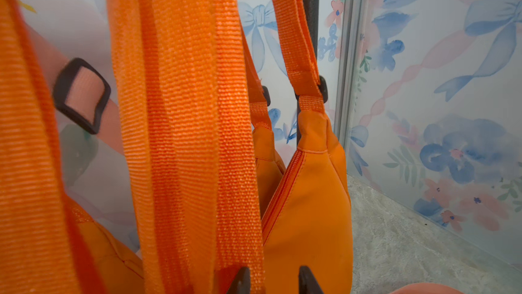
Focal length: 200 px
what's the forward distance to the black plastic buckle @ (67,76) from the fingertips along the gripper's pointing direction ~6.7 centimetres.
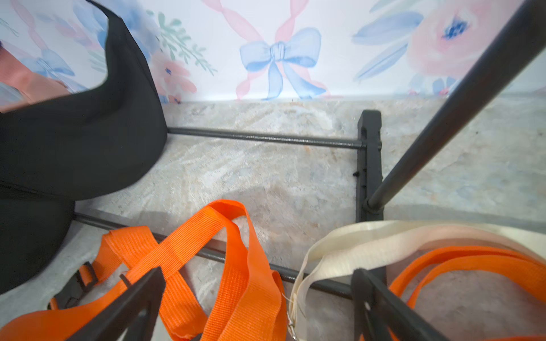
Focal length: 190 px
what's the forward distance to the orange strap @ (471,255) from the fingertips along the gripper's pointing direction ~8.1 centimetres.
